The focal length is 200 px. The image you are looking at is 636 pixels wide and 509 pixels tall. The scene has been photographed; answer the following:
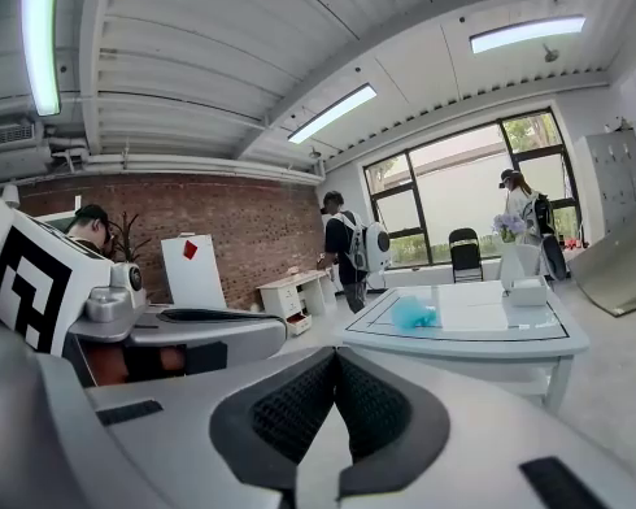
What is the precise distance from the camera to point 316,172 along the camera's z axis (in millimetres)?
3955

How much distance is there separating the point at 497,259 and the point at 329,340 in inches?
112.74

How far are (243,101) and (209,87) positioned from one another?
0.422m

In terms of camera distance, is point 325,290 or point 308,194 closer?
point 325,290

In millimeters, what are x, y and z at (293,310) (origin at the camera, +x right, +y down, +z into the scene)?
(-354, 815, 2794)

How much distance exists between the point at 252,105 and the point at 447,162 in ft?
9.978

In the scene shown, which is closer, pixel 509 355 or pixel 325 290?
pixel 509 355

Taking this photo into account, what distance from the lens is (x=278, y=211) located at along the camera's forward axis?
349.6 centimetres

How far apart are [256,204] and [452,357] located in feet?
10.797

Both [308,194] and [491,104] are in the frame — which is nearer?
[491,104]

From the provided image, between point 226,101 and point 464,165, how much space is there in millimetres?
3481

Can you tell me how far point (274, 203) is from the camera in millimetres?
3456

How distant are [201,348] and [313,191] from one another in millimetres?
4348

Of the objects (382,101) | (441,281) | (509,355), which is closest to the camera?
(509,355)

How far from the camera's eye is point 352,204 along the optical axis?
380.3 centimetres

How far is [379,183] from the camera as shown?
11.869ft

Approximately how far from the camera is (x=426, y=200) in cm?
306.7

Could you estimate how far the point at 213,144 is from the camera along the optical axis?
2.486 metres

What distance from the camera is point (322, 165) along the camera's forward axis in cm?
384.7

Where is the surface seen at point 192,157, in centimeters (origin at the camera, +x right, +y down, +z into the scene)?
(-157.0, -118.1, 210.7)

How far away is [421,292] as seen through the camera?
0.912 metres

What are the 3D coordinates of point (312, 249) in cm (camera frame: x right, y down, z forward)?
(-12.2, -9.3, 399.6)

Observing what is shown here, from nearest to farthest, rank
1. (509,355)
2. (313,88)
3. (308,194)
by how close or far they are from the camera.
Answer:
(509,355), (313,88), (308,194)
